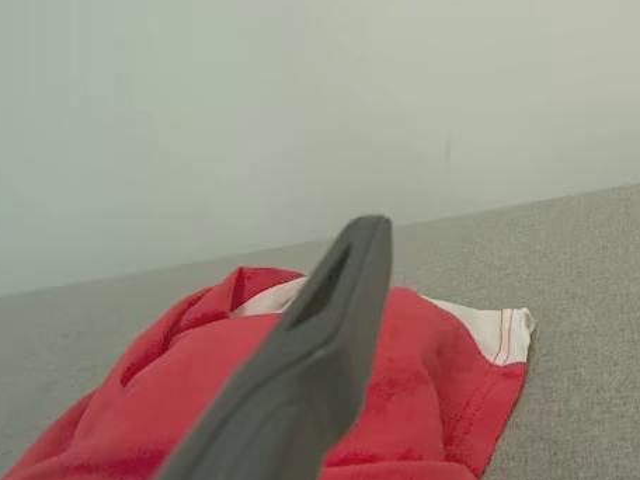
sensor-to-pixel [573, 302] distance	32.4 cm
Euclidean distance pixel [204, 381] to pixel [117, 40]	50.4 cm
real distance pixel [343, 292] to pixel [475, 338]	23.1 cm
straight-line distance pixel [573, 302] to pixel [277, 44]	39.6 cm
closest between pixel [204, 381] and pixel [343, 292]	Pixel [343, 292]
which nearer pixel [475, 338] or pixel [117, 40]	Pixel [475, 338]
